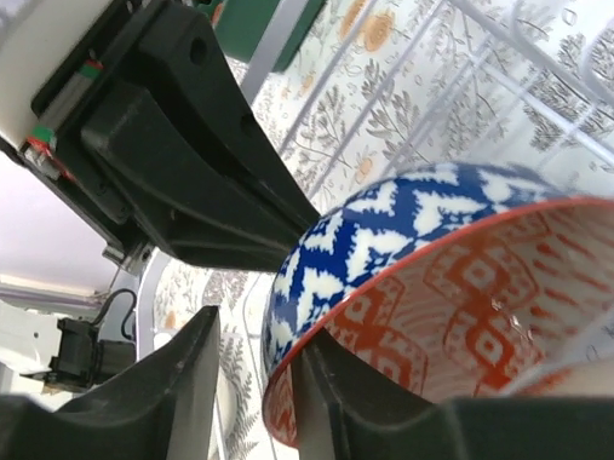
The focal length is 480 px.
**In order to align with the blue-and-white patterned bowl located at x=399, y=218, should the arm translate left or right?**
Right.

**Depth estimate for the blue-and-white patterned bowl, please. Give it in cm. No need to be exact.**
11 centimeters.

